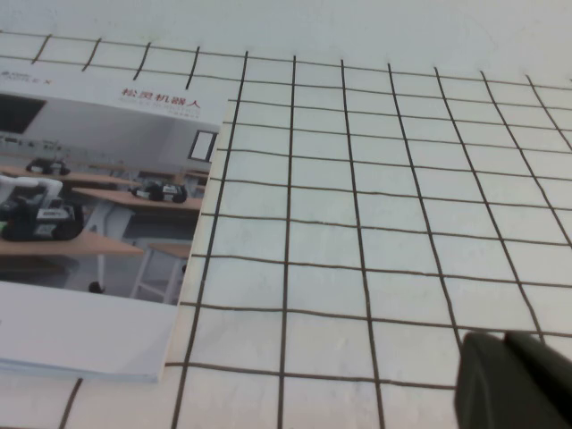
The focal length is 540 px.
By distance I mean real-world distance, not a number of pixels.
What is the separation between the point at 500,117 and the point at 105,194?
0.369m

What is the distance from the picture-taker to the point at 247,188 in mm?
391

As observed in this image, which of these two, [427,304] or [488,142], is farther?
[488,142]

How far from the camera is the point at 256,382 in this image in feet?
0.901

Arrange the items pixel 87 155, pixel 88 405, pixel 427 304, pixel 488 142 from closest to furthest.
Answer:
pixel 88 405, pixel 427 304, pixel 87 155, pixel 488 142

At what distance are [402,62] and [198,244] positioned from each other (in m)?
0.347

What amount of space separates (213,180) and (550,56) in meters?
0.408

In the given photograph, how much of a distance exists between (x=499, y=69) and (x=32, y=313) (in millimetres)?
517

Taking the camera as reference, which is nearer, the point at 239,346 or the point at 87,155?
the point at 239,346

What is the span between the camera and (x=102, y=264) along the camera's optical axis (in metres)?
0.316

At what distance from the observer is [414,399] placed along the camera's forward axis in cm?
27.9

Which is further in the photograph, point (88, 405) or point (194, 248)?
point (194, 248)

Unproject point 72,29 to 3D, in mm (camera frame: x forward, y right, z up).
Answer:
(544, -207, 193)

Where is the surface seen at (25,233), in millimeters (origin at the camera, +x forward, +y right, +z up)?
(324, -151, -7)

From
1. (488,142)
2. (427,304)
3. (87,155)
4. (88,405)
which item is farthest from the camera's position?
(488,142)

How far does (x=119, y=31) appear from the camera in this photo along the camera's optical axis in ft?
1.799

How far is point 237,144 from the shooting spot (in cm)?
43.3

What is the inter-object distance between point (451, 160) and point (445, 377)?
21.5 cm

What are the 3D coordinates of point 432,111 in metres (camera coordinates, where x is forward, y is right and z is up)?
(0.507, 0.144, 0.104)

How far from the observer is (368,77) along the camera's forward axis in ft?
1.785

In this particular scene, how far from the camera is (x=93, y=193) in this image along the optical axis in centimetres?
36.0

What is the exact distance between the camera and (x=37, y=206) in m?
0.343

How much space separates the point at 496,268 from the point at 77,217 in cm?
27.4
